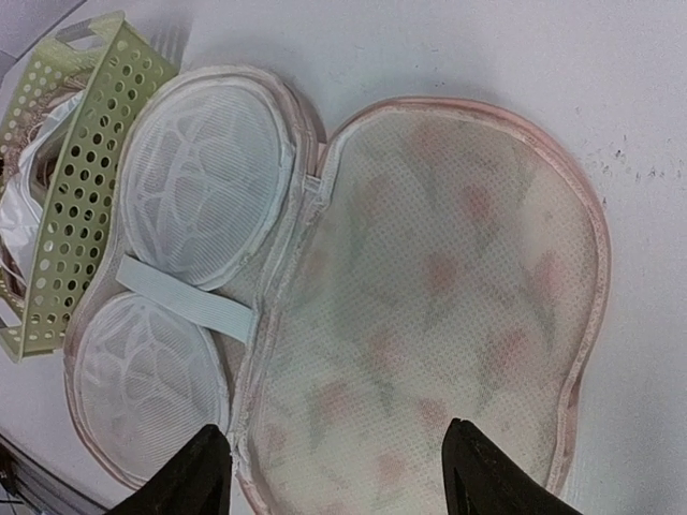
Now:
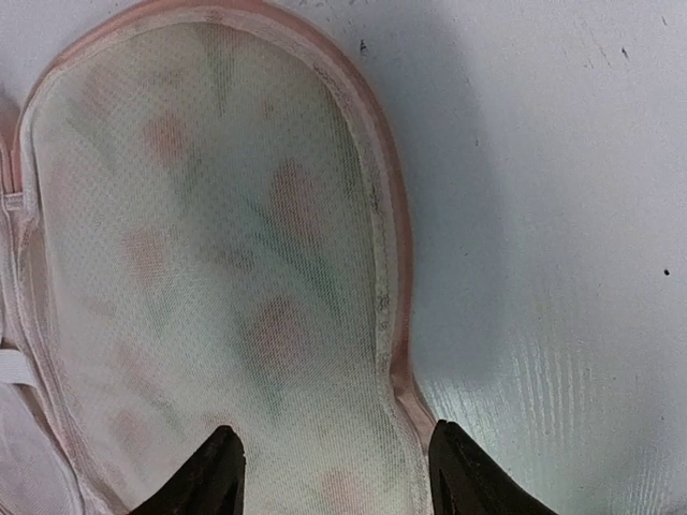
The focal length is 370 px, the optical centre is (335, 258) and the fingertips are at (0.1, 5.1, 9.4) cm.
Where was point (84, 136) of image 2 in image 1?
[411, 170]
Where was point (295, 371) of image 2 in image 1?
[510, 380]
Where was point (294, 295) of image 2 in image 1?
[529, 331]
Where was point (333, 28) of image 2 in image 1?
[595, 184]
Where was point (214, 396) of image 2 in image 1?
[439, 386]
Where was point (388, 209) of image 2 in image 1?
[602, 295]
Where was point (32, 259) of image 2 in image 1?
[314, 237]
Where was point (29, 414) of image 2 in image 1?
[213, 361]
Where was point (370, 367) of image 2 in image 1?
[557, 386]
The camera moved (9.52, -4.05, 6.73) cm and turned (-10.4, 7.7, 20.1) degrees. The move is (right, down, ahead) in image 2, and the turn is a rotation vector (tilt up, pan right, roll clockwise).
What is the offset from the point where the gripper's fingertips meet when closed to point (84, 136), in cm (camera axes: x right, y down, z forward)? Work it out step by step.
Same point in image 1: (411, 170)
Lens distortion: too large to triangulate
Estimated depth ≈ 12.8 cm
Right of the camera ≈ -10.8 cm
Down from the camera ≈ -5.3 cm
Offset = (right, down, depth) - fingertips = (-10.8, -5.3, 12.8) - (0.1, 5.1, 9.4) = (-10.9, -10.4, 3.4) cm
Between the fingers? no
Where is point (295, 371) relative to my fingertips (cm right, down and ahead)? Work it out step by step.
Same point in image 1: (510, 380)
Lens distortion: too large to triangulate
Estimated depth ≈ 12.7 cm
Right of the camera = (x - centre x) × depth / focal length = (295 - 335) × 12.7 / 370 = -1.4 cm
Down from the camera = (y - centre y) × depth / focal length = (371 - 258) × 12.7 / 370 = 3.9 cm
Offset = (right, down, depth) - fingertips = (-1.4, 3.9, 12.7) - (0.1, 5.1, 9.4) = (-1.5, -1.2, 3.3) cm
Between the fingers? no
